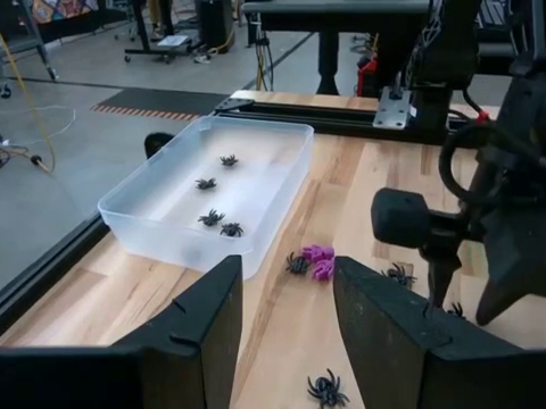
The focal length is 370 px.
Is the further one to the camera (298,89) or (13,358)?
(298,89)

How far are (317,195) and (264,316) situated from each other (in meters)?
0.20

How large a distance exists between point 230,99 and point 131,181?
38.1 centimetres

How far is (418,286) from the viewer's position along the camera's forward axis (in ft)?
1.20

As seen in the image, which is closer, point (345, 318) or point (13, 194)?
point (345, 318)

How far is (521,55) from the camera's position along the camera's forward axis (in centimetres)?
22.5

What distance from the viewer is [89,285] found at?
38.3cm

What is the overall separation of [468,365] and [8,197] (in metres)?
2.58

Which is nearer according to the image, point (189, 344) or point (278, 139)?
point (189, 344)

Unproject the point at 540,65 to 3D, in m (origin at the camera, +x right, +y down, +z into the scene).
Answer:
(0.150, -0.078, 0.213)

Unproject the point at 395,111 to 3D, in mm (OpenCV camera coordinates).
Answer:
(208, -159, 641)

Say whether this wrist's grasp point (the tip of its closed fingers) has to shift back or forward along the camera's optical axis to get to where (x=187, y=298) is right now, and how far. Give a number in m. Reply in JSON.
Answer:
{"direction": "back", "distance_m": 0.034}

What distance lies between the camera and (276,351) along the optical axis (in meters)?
0.32

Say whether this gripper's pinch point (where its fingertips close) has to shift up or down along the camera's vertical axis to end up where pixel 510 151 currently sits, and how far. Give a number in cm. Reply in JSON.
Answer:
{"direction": "up", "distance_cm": 5.5}

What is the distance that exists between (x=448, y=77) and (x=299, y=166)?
25.2 cm

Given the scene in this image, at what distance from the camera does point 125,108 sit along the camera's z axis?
121.34 inches

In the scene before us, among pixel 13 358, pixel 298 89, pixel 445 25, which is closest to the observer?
pixel 13 358

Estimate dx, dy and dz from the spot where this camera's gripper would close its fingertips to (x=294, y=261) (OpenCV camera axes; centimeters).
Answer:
(1.7, 4.1, 28.6)

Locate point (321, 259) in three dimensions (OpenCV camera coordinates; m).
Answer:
(0.050, 0.058, 0.391)

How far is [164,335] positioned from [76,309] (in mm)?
358

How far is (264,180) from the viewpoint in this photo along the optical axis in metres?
0.53

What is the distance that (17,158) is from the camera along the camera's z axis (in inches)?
97.12

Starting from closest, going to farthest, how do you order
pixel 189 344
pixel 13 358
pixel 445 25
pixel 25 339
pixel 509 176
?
pixel 13 358 → pixel 189 344 → pixel 509 176 → pixel 25 339 → pixel 445 25

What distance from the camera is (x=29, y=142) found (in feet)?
8.71

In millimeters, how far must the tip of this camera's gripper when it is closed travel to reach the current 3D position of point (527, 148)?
195

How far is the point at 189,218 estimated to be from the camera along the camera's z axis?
464 mm

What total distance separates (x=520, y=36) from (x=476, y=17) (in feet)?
0.99
